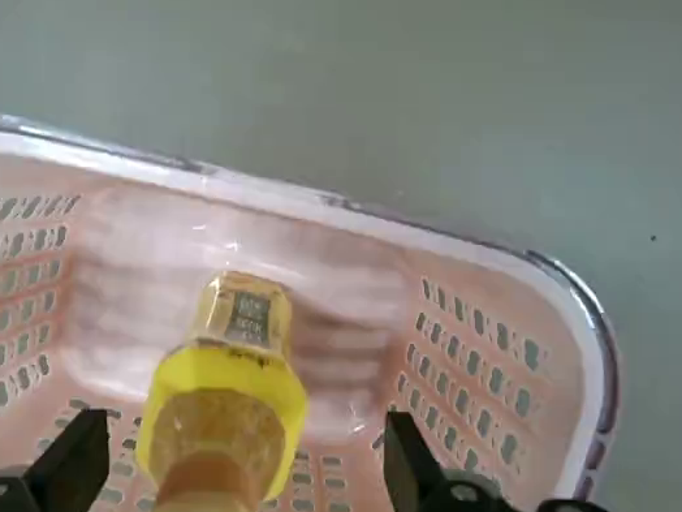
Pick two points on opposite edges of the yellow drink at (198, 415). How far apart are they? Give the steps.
True size ≈ 5.8 cm
Opposite edges: (145, 400), (297, 444)
Apparent size = √((297 - 145)² + (444 - 400)²) = 158 px
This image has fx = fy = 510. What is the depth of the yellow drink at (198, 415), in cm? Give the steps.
Distance from the camera = focal length · true size / apparent size = 510 · 5.8 / 158 = 18.7 cm
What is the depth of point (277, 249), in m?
0.346
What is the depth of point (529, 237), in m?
0.356
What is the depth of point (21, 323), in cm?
30.2
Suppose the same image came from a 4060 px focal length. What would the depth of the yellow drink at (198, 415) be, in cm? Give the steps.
Distance from the camera = focal length · true size / apparent size = 4060 · 5.8 / 158 = 149.0 cm
